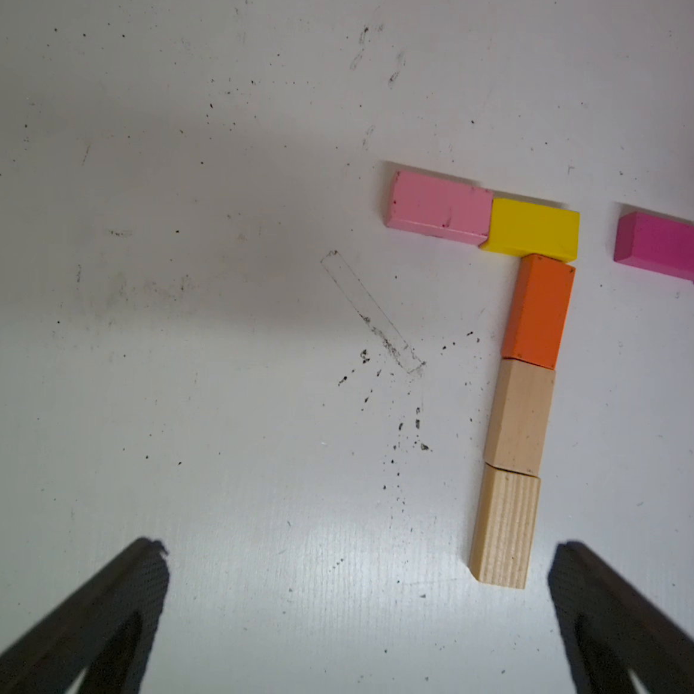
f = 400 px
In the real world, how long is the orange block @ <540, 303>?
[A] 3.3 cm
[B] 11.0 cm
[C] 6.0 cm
[C]
